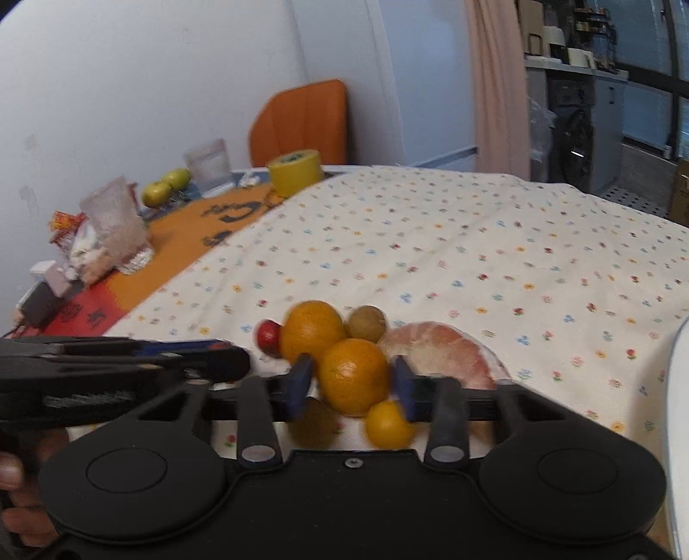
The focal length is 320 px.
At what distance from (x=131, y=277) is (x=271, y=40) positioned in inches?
43.77

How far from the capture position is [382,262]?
269mm

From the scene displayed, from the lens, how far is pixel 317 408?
15.1cm

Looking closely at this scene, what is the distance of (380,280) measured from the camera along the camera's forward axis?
0.250 metres

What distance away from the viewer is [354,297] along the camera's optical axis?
23.9 cm

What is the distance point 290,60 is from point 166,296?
1169 mm

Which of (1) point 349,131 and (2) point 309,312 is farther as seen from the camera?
(1) point 349,131

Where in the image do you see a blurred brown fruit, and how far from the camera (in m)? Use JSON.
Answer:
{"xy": [312, 422], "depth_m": 0.147}

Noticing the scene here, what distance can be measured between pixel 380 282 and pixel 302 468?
0.655 ft

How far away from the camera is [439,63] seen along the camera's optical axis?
0.772m

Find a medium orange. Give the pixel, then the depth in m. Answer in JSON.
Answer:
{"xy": [355, 375], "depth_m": 0.139}

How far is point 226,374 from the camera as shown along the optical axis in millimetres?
143

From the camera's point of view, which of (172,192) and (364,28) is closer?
(172,192)

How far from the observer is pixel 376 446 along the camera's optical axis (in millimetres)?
125

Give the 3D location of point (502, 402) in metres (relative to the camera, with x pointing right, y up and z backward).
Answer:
(0.041, -0.032, -0.078)

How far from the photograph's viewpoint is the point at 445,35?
73.1cm

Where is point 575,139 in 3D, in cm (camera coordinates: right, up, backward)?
(113.6, 74.9, -123.8)

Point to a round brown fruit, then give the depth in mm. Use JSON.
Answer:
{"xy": [366, 322], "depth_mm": 188}

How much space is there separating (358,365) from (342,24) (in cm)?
103.8

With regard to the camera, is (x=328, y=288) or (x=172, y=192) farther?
(x=172, y=192)
